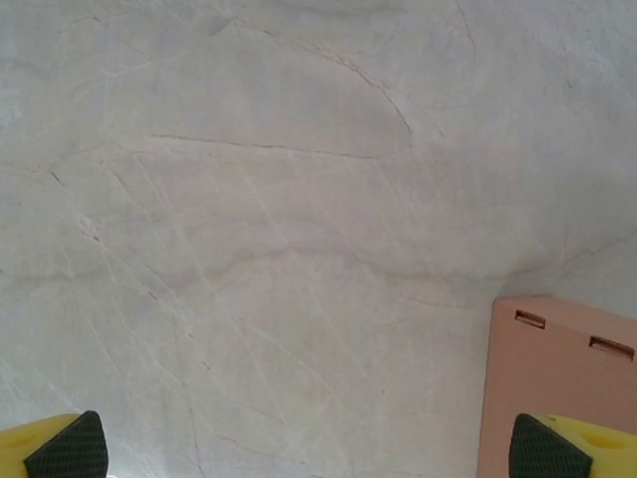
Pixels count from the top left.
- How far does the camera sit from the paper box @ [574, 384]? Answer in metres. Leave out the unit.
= 0.217
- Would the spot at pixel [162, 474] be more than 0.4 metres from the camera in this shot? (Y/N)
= N
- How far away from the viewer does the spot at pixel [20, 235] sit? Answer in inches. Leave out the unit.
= 7.6
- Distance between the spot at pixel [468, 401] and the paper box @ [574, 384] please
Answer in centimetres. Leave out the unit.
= 6.8
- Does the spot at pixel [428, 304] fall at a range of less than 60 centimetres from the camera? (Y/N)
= Y
